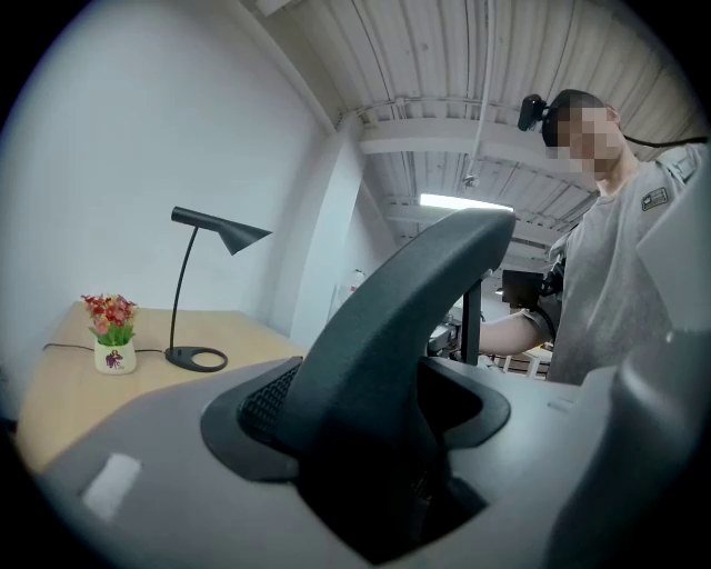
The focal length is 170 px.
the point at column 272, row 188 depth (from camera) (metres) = 1.07
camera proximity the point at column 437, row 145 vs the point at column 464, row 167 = point at column 437, row 145
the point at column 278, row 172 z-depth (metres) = 1.06
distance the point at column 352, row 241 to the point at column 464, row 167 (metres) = 1.85
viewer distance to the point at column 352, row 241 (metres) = 2.41
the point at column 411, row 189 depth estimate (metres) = 2.56
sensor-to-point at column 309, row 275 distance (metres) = 1.30
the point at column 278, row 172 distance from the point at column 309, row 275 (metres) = 0.83
